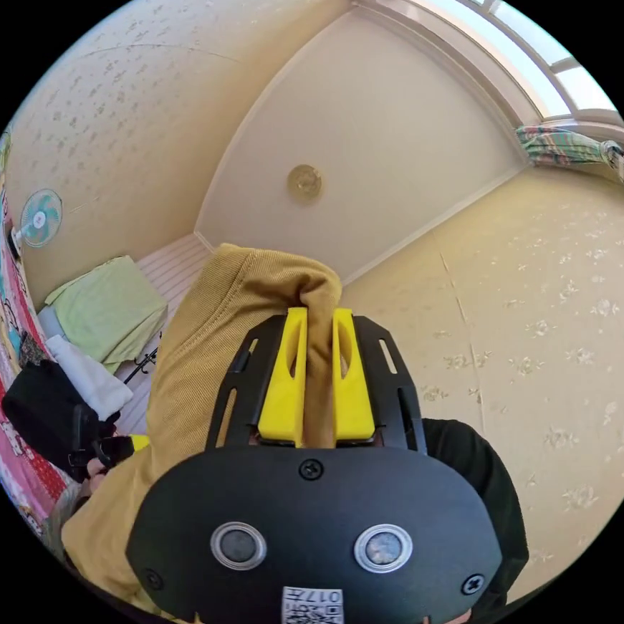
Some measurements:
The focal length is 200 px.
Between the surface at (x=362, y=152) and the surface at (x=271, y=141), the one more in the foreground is the surface at (x=362, y=152).
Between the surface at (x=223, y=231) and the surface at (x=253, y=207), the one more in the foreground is the surface at (x=253, y=207).
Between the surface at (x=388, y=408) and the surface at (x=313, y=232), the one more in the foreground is the surface at (x=388, y=408).
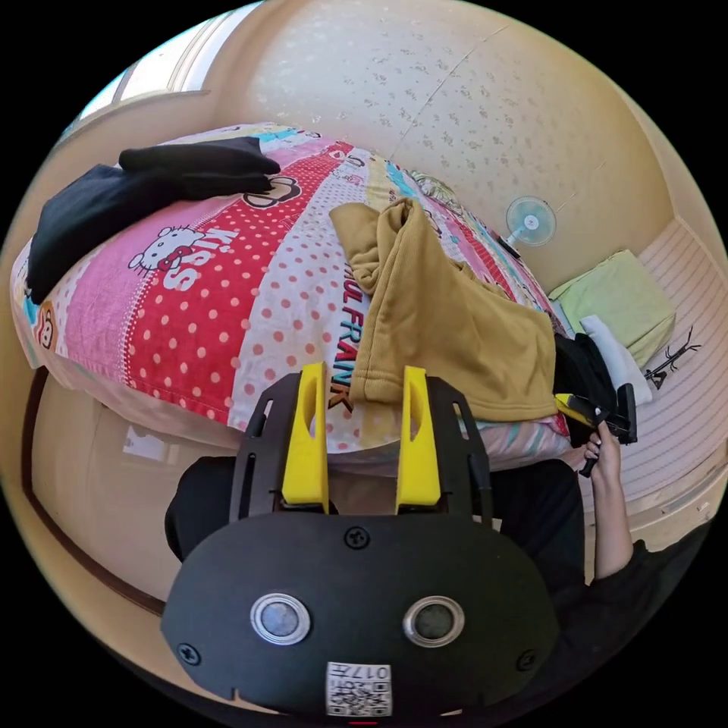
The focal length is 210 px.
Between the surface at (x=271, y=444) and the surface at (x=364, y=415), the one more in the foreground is the surface at (x=271, y=444).
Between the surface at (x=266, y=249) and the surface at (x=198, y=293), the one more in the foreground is the surface at (x=198, y=293).
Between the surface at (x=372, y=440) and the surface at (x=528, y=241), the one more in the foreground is the surface at (x=372, y=440).
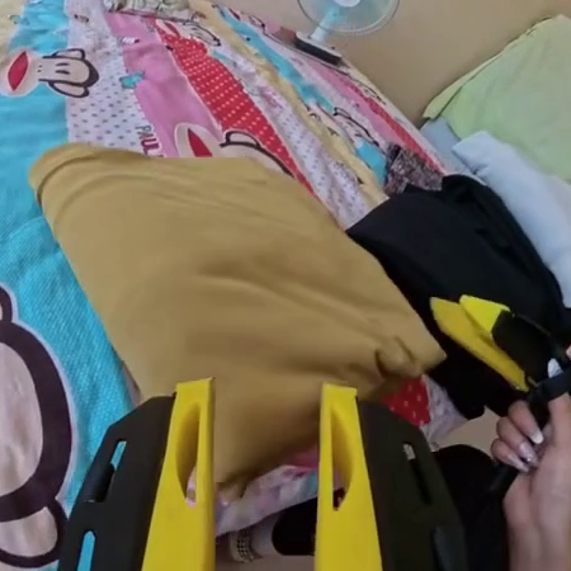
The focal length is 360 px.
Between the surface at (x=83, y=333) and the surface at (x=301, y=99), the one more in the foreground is the surface at (x=83, y=333).
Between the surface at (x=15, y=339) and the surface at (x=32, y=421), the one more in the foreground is the surface at (x=32, y=421).
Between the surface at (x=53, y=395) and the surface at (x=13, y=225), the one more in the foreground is the surface at (x=53, y=395).
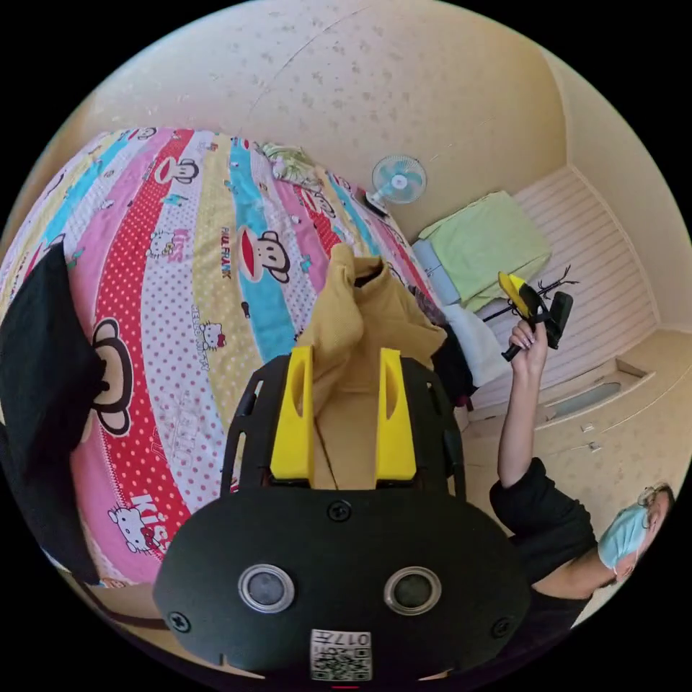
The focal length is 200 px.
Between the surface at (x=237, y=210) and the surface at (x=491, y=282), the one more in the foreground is the surface at (x=237, y=210).
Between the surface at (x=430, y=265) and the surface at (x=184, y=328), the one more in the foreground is the surface at (x=184, y=328).
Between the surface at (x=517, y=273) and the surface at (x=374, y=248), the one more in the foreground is the surface at (x=374, y=248).
